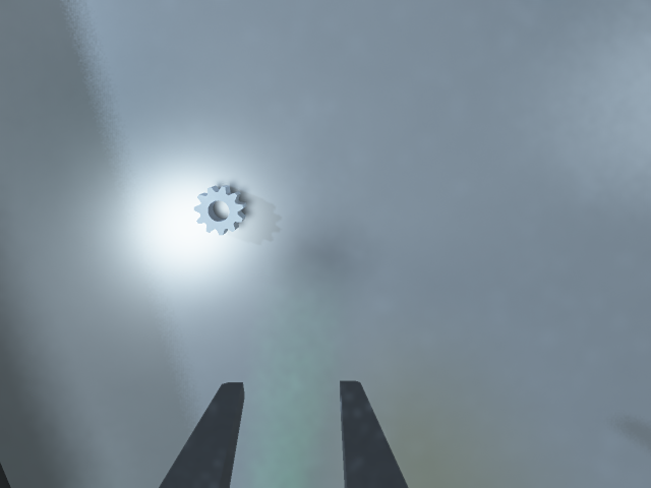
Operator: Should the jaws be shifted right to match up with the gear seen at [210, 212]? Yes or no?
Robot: no
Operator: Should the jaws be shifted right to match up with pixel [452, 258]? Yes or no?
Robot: yes
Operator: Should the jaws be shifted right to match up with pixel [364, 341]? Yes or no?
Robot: yes
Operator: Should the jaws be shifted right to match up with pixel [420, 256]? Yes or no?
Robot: yes
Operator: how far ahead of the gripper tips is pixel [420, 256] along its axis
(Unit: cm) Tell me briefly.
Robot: Pixel [420, 256] lies ahead of the gripper tips, along the gripper axis, by 11.3 cm.
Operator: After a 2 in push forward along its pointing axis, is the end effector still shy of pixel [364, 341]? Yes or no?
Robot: yes
